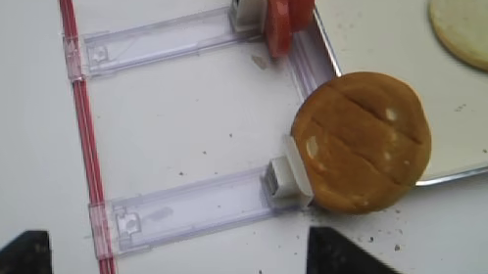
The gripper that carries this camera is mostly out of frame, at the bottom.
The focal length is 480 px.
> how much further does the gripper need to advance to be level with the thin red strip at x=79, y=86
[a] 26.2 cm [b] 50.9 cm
a
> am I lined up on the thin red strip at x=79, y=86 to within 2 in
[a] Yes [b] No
b
